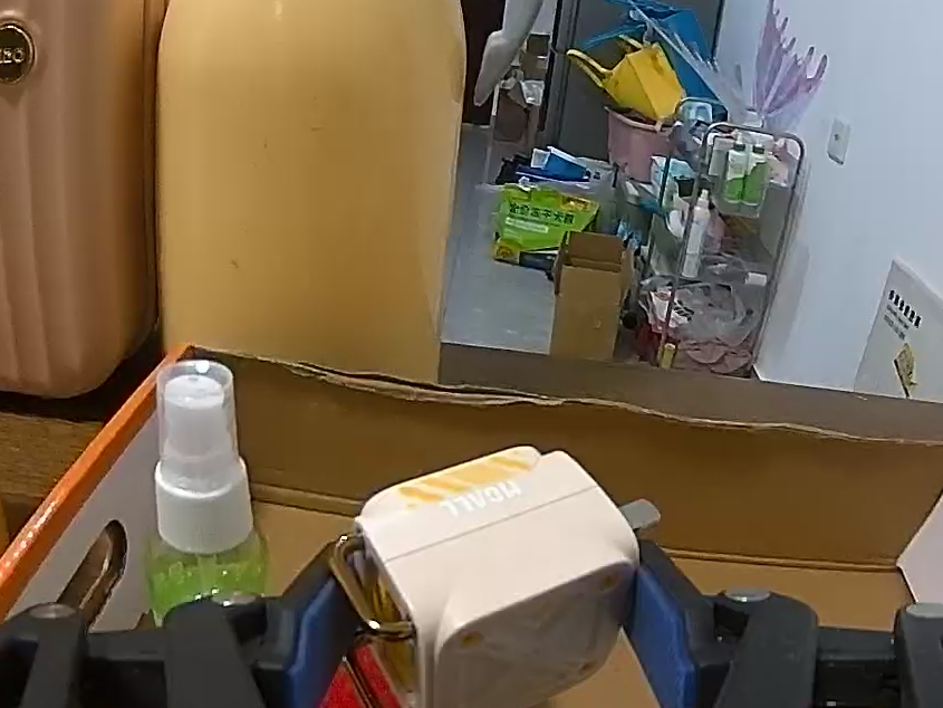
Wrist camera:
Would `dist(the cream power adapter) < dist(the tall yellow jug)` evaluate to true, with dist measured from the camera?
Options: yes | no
yes
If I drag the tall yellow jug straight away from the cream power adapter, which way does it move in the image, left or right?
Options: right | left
left
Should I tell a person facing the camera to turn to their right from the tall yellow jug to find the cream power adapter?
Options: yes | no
no
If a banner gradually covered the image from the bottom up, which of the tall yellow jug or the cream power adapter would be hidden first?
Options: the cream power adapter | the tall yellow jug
the cream power adapter
